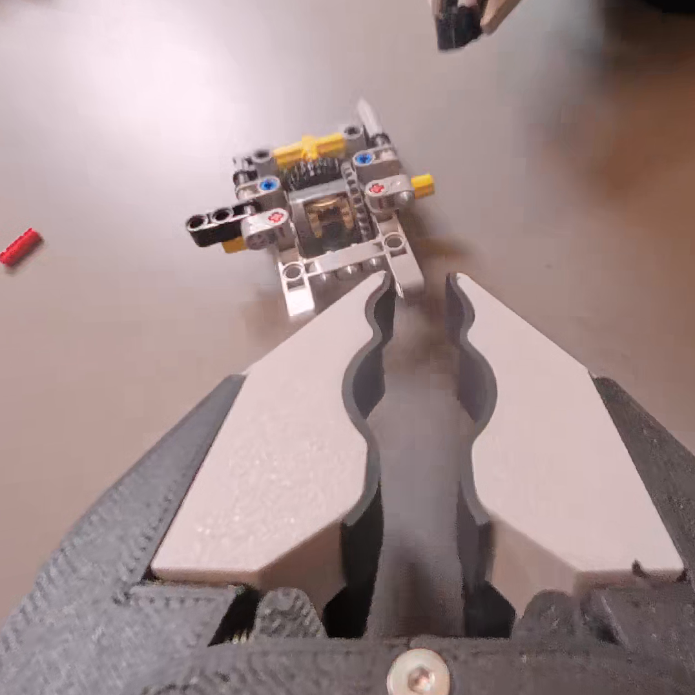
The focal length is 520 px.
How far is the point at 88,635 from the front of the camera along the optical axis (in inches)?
2.51

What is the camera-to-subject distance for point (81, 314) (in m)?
0.195

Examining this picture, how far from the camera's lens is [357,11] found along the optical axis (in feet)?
0.751

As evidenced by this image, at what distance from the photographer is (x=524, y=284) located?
0.573 feet

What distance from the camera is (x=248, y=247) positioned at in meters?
0.165

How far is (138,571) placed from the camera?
0.069 m

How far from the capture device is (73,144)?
0.729 ft

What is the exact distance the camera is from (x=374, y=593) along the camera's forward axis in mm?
150
